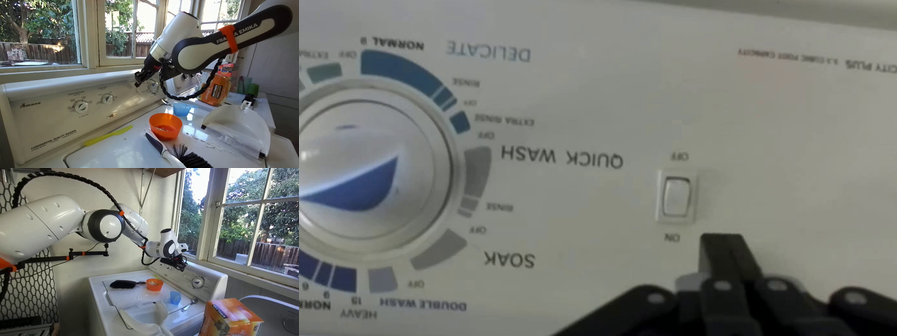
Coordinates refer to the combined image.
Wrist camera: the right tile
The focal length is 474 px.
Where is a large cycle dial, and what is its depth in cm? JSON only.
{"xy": [355, 170], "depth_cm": 15.1}
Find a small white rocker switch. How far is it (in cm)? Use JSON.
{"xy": [676, 195], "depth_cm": 18.7}
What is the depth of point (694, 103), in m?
0.192
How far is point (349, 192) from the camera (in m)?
0.164
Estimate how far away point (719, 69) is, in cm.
19.4
